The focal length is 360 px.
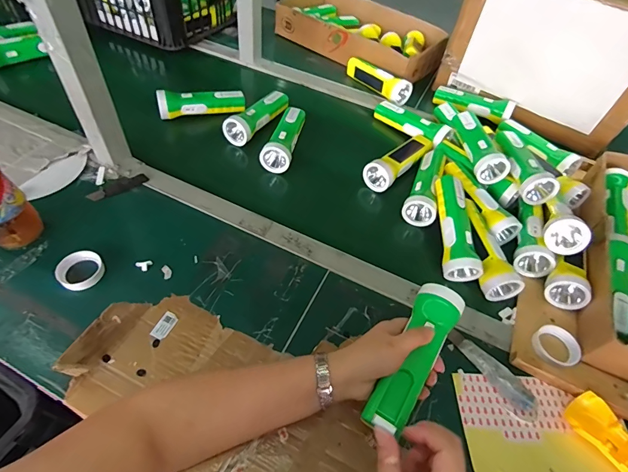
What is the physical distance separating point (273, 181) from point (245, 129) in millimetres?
111

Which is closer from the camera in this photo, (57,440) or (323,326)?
(57,440)

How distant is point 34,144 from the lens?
65.0cm

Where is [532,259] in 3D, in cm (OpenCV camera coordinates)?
(32.5, 3.4, 54.2)

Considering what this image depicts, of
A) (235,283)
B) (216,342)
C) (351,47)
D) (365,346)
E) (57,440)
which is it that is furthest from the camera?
(351,47)

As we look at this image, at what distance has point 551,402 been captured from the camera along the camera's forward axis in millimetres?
442

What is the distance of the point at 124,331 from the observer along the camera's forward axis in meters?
0.446

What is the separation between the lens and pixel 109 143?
1.967 ft

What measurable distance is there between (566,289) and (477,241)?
13.2 centimetres

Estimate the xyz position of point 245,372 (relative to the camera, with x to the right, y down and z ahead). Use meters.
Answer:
(-0.069, 0.136, 0.365)

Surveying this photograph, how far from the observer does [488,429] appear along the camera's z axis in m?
0.417

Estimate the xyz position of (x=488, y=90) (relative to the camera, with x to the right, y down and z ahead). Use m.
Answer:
(0.396, -0.329, 0.825)

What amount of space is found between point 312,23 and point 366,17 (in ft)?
0.787

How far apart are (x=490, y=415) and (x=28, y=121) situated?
2.986 ft

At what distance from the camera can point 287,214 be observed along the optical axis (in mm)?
691

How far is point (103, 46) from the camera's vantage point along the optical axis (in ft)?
3.140

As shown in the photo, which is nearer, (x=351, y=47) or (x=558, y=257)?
(x=558, y=257)

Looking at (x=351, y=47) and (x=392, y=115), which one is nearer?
(x=392, y=115)

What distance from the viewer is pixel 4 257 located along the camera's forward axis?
499 millimetres

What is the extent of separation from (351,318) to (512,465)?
9.24 inches

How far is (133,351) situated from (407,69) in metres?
0.778

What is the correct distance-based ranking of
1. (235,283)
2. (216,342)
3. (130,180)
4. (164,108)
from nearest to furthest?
(216,342) → (235,283) → (130,180) → (164,108)

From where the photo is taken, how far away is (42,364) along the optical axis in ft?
1.377
